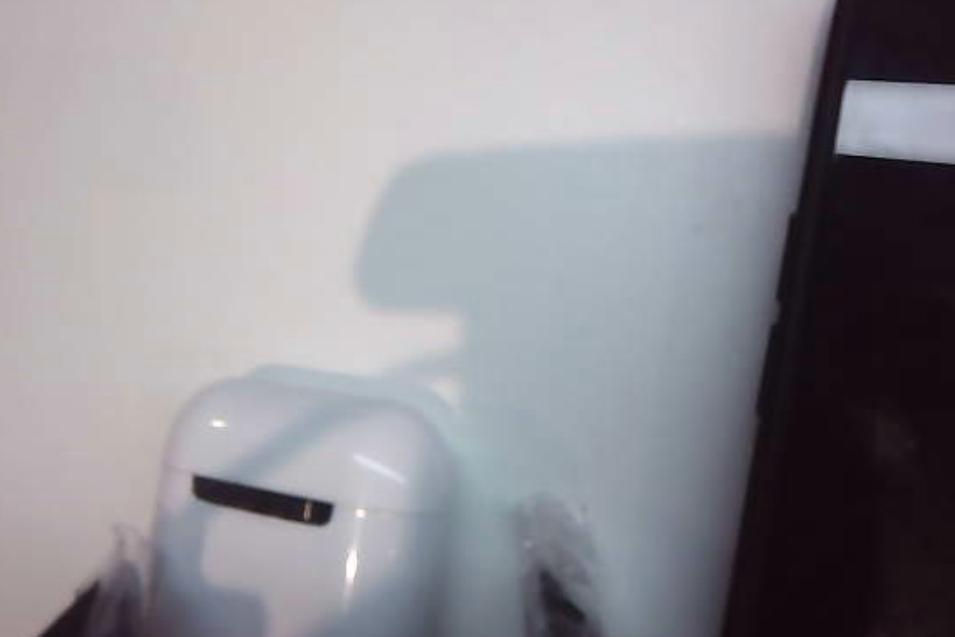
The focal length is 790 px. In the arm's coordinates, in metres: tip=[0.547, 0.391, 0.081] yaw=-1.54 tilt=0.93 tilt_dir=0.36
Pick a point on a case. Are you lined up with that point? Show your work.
Case: at (299, 532)
Where the gripper would land, going straight down: (347, 575)
Offset right in the image ≈ -0.006 m
Offset up in the image ≈ 0.005 m
Image right, in the arm's axes = (cos(yaw), sin(yaw)) = (cos(-1.54), sin(-1.54)) = (0.031, -1.000)
Image up, in the arm's axes = (-sin(yaw), cos(yaw)) = (1.000, 0.031)
Move = offset right · image right + offset up · image up = -0.006 · (0.031, -1.000) + 0.005 · (1.000, 0.031) = (0.005, 0.006) m
Goal = tip + move = (0.547, 0.391) + (0.005, 0.006) = (0.552, 0.397) m
Length of the move = √(0.005² + 0.006²) = 0.008 m
Lined up (within 0.02 m)? 0.008 < 0.02, so yes
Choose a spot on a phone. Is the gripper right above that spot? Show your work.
Phone: at (868, 377)
Where the gripper would land, going straight down: (347, 575)
Offset right in the image ≈ 0.061 m
Offset up in the image ≈ 0.023 m
Image right, in the arm's axes = (cos(yaw), sin(yaw)) = (cos(-1.54), sin(-1.54)) = (0.031, -1.000)
Image up, in the arm's axes = (-sin(yaw), cos(yaw)) = (1.000, 0.031)
Move = offset right · image right + offset up · image up = 0.061 · (0.031, -1.000) + 0.023 · (1.000, 0.031) = (0.025, -0.060) m
Goal = tip + move = (0.547, 0.391) + (0.025, -0.060) = (0.572, 0.331) m
Length of the move = √(0.025² + (-0.060)²) = 0.065 m
Lined up (within 0.02 m)? 0.065 ≥ 0.02, so no
